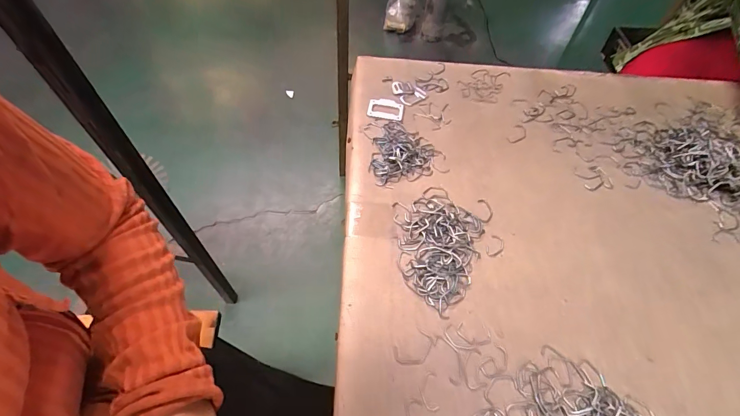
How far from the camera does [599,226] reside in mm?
445

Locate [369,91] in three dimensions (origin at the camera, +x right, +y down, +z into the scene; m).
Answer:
(0.000, -0.175, 0.555)

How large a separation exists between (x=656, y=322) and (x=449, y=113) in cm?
35.4

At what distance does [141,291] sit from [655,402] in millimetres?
464

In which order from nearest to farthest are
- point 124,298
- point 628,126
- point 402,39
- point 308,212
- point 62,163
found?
point 62,163, point 124,298, point 628,126, point 308,212, point 402,39

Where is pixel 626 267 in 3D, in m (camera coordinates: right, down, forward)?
(0.291, 0.067, 0.418)

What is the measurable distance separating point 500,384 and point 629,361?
0.14m

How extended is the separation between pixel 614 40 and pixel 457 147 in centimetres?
141.3

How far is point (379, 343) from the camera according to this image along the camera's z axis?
0.35 meters

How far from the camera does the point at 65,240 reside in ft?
0.86

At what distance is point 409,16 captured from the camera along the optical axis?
223.7cm

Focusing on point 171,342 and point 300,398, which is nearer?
point 171,342

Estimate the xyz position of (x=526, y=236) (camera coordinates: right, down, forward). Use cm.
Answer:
(18.4, 3.3, 43.4)

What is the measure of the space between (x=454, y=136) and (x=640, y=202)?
251 mm

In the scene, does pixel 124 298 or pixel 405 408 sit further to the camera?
pixel 405 408

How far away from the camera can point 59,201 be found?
23.9 cm

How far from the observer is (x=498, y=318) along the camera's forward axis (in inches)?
14.95

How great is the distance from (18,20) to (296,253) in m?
0.95

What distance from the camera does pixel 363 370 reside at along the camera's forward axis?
0.34 meters

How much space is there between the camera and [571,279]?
40.5 cm

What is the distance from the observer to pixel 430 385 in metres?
0.34

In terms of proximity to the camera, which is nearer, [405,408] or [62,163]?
[62,163]

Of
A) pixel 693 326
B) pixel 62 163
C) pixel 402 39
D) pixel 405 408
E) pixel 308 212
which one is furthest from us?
pixel 402 39
